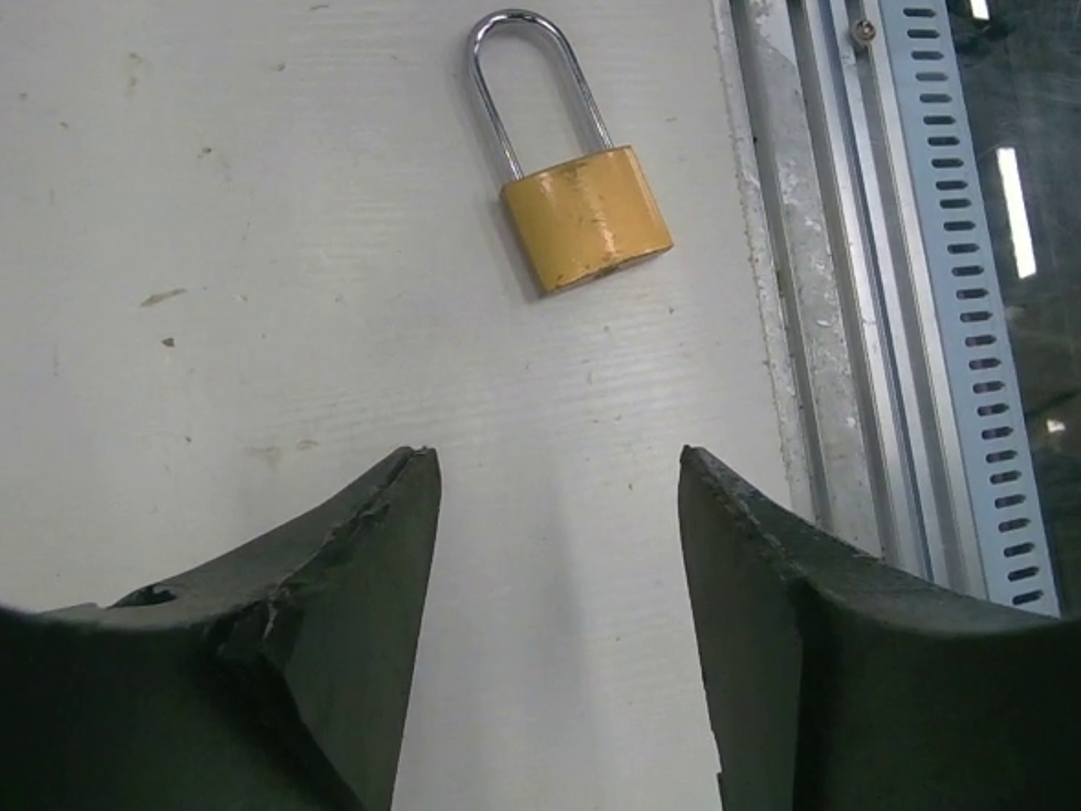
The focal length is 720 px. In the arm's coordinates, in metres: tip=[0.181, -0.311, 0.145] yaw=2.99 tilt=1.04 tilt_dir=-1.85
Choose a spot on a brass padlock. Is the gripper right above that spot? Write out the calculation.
Brass padlock: pixel (585, 215)
Going straight down, the gripper lands at: (490, 475)
Offset right in the image: about 0.032 m
Offset up in the image: about 0.099 m
Image right, in the arm's axes = (cos(yaw), sin(yaw)) = (cos(2.99), sin(2.99)) = (-0.989, 0.151)
Image up, in the arm's axes = (-sin(yaw), cos(yaw)) = (-0.151, -0.989)
Move = offset right * image right + offset up * image up = 0.032 * (-0.989, 0.151) + 0.099 * (-0.151, -0.989) = (-0.047, -0.093) m
Goal = tip + move = (0.181, -0.311) + (-0.047, -0.093) = (0.134, -0.404) m
Distance to move = sqrt((-0.047)^2 + (-0.093)^2) = 0.104 m
Lined up (within 0.02 m)? 0.104 >= 0.02, so no
